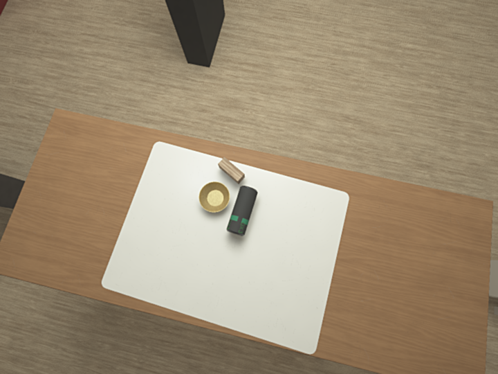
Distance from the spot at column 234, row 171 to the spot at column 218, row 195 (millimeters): 88
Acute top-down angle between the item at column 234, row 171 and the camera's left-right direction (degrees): 41
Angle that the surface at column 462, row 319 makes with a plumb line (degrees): 90
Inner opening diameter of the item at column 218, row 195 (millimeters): 87
